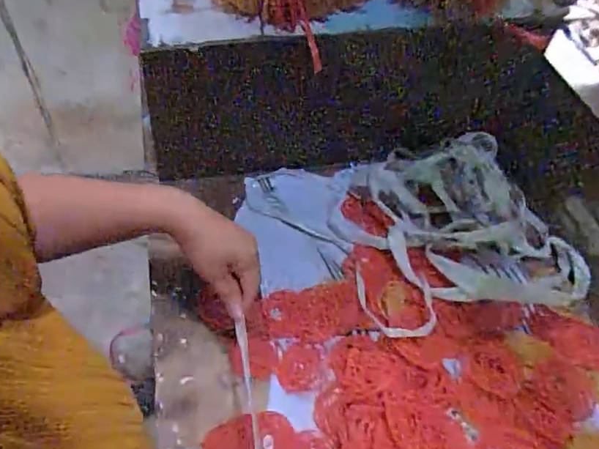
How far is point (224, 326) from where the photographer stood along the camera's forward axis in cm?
63.0

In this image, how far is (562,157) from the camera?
0.727 meters

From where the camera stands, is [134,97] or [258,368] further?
[134,97]

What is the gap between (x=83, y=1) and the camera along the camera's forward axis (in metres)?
1.189

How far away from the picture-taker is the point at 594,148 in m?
0.710

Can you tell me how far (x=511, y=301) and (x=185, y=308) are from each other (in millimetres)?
399

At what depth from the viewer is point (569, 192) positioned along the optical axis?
28.80 inches

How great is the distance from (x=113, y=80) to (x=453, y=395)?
45.27 inches

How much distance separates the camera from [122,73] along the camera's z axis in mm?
1322

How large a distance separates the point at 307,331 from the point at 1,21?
3.685ft

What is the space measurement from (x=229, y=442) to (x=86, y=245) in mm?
261

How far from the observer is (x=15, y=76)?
1280 millimetres

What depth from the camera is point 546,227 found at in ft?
2.443

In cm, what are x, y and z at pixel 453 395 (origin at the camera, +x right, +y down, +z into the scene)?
(16.5, 18.5, 60.9)

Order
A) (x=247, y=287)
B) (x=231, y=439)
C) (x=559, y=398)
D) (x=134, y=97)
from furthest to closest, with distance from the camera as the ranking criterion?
(x=134, y=97) → (x=559, y=398) → (x=231, y=439) → (x=247, y=287)

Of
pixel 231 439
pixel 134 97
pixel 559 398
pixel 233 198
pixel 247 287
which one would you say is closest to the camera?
pixel 247 287

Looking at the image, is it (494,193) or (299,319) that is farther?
(494,193)

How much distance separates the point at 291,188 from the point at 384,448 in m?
0.351

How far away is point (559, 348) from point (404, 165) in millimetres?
287

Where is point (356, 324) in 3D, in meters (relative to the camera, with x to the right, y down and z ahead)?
(0.066, 0.118, 0.644)

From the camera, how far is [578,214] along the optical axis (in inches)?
28.78

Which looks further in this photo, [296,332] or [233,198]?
[233,198]

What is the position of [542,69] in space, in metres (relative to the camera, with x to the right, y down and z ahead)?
(0.308, -0.201, 0.692)
